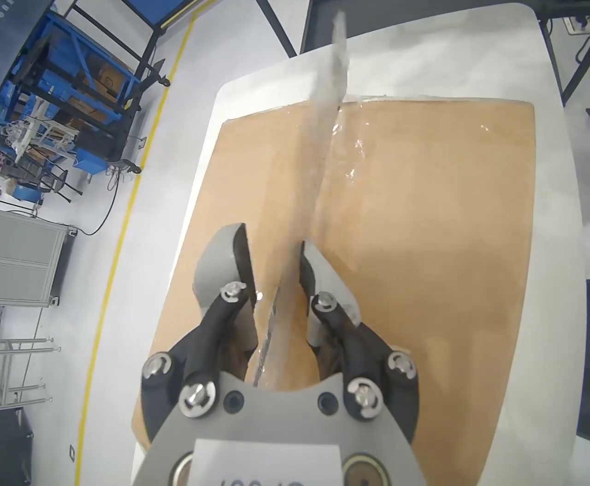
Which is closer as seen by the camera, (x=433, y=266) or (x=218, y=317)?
(x=218, y=317)

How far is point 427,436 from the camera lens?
0.094 metres

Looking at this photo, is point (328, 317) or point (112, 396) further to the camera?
point (112, 396)

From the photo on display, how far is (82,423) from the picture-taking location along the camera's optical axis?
1631 mm

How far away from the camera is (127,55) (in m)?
2.374

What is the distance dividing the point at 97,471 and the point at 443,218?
8.439 feet

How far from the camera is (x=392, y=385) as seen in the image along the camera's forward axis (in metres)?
0.065

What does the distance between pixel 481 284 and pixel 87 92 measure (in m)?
3.011

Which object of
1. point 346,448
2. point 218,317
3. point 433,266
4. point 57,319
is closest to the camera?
point 346,448

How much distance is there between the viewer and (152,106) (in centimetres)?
220.1

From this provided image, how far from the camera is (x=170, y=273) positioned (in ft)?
4.817

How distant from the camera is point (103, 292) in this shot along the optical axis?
1865mm

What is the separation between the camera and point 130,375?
143.8 centimetres

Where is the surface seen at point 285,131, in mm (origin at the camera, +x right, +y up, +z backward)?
(3, 91, -172)

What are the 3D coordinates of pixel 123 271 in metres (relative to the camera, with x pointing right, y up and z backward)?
(-1.297, -0.198, -1.768)

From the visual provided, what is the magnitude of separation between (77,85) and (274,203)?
2.892 meters

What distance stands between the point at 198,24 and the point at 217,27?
1.480 feet

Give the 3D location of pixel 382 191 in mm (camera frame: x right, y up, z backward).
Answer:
(58, 32, -127)

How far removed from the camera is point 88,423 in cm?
158.1

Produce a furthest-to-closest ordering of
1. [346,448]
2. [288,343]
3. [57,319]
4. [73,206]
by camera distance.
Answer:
[73,206]
[57,319]
[288,343]
[346,448]

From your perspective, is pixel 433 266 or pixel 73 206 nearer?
pixel 433 266

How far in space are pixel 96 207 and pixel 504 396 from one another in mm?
3152

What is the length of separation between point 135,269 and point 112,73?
2.355 metres
